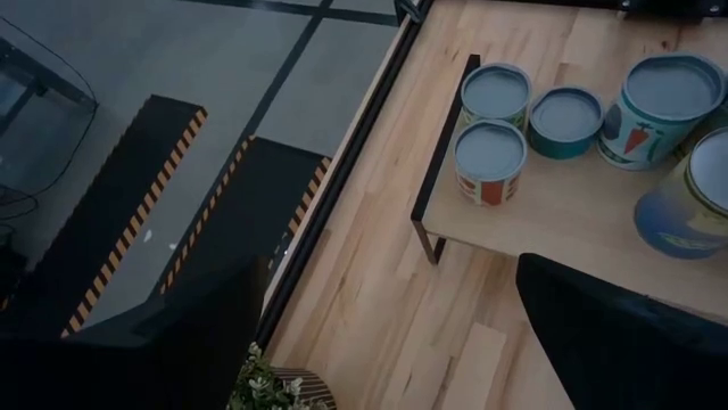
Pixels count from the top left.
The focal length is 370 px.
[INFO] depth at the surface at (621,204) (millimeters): 337
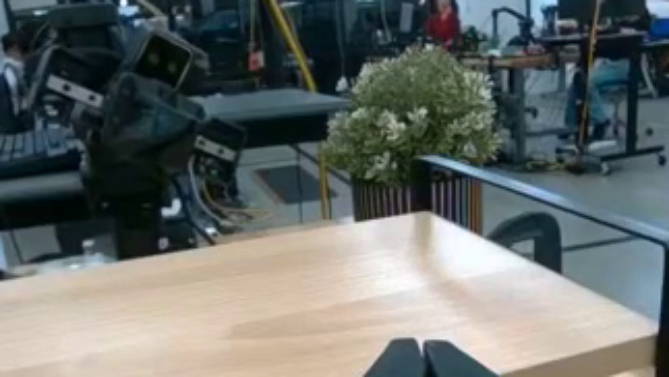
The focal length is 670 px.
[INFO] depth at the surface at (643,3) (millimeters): 4803
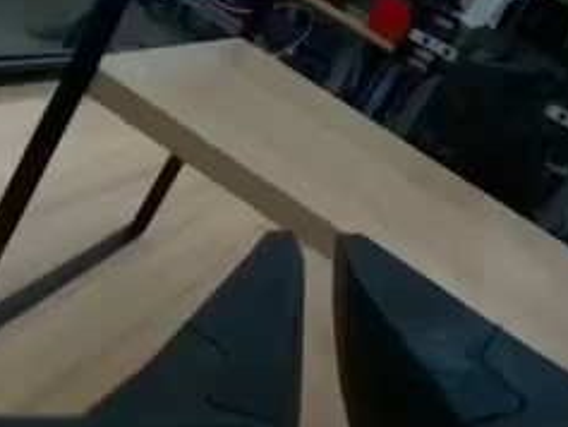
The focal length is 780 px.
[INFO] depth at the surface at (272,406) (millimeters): 62
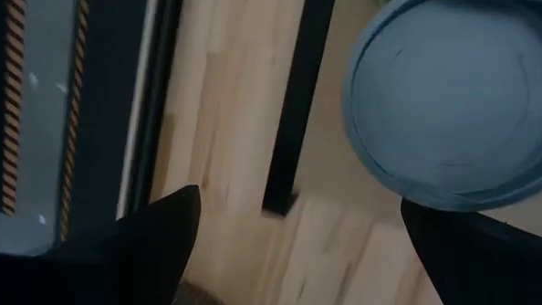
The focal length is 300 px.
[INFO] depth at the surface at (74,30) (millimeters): 1365
